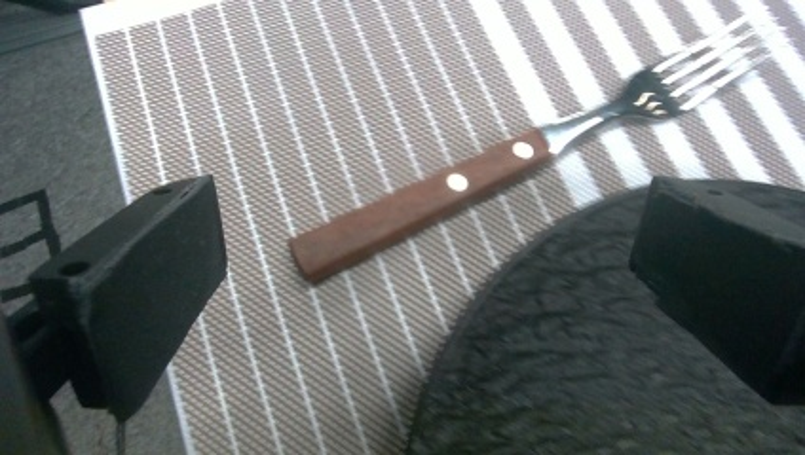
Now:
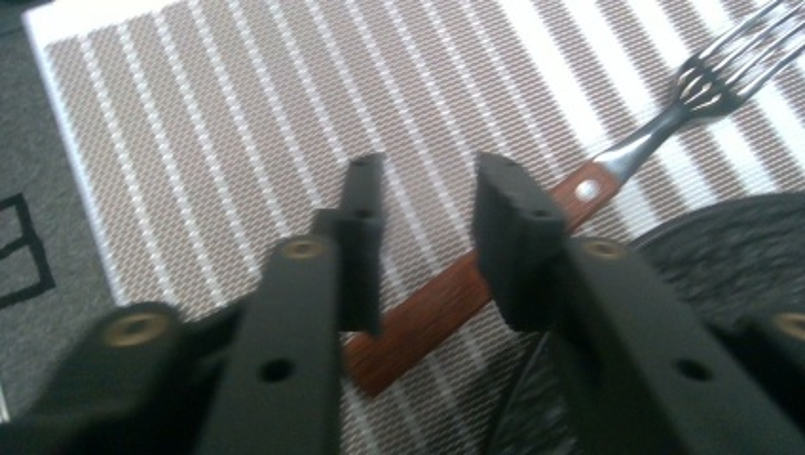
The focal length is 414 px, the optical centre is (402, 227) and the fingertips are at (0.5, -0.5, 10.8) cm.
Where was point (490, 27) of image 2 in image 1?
[466, 30]
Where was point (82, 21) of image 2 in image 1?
[127, 17]
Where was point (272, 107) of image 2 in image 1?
[278, 86]
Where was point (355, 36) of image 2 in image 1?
[350, 33]
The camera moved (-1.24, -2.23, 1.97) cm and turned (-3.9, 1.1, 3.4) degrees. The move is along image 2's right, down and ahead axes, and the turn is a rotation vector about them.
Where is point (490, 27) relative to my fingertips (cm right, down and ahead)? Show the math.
In image 1: (466, 30)
Lens distortion: small
Without the rotation = (466, 30) rotated by (3.9, -1.1, -3.4) degrees = (447, -9)
Shift in x = 447 - 490 = -43 px
Pixels from centre = 447 - 402 = 45 px
Depth = (focal length * move right - pixels from centre * move ahead) / shift = (414 * (-1.24) - 45 * 1.97) / (-43) = (-513.36 - 88.65) / (-43) = -602.01 / (-43) = 14.0 cm
Right of the camera = (x - centre x) * depth / focal length = (490 - 402) * 14.0 / 414 = 3.0 cm
Down from the camera = (y - centre y) * depth / focal length = (27 - 227) * 14.0 / 414 = -6.8 cm
From the fingertips = (right, down, depth) - fingertips = (3.0, -6.8, 14.0) - (0.5, -0.5, 10.8) = (2.5, -6.3, 3.2) cm
Between the fingers? no
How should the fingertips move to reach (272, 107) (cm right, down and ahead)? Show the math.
In image 1: (278, 86)
Lens distortion: small
Without the rotation = (278, 86) rotated by (3.9, -1.1, -3.4) degrees = (257, 61)
Shift in y = 61 - 107 = -46 px
Pixels from centre = 61 - 227 = -166 px
Depth = (focal length * move down - pixels from centre * move ahead) / shift = (414 * (-2.23) - (-166) * 1.97) / (-46) = (-923.22 - (-327.02)) / (-46) = -596.2 / (-46) = 13.0 cm
Right of the camera = (x - centre x) * depth / focal length = (272 - 402) * 13.0 / 414 = -4.1 cm
Down from the camera = (y - centre y) * depth / focal length = (107 - 227) * 13.0 / 414 = -3.8 cm
From the fingertips = (right, down, depth) - fingertips = (-4.1, -3.8, 13.0) - (0.5, -0.5, 10.8) = (-4.6, -3.3, 2.2) cm
Between the fingers? no
